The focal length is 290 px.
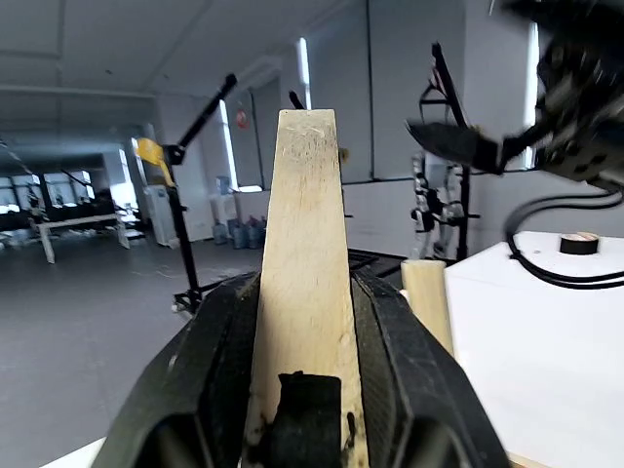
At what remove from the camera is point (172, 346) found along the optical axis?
62 millimetres

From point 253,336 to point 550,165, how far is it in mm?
197

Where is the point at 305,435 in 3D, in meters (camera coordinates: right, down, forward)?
(-0.001, 0.042, 0.069)

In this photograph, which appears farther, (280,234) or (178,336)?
(280,234)

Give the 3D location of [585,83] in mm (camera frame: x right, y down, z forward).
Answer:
(147, -93, 157)

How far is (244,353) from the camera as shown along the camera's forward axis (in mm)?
69

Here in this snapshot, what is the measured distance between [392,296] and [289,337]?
0.096 feet

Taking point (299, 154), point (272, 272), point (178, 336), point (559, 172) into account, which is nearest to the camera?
point (178, 336)

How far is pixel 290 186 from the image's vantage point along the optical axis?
11.4 cm

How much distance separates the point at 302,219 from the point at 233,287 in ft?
0.127

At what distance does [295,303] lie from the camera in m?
0.085

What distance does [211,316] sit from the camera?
0.208ft

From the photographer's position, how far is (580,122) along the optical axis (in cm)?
15.7

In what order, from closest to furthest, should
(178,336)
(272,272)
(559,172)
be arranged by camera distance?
(178,336) → (272,272) → (559,172)

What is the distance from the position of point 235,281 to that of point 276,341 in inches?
0.81

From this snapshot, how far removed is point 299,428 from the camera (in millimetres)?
70

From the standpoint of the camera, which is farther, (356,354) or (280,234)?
(280,234)

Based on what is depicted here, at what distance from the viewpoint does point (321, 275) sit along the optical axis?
3.60 inches

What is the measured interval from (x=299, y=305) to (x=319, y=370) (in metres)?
0.018

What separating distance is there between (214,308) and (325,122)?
103 mm

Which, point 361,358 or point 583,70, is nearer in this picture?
point 361,358

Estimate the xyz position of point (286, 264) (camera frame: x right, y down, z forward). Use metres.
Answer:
(-0.008, 0.003, 0.093)

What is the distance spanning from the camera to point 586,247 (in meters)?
0.897
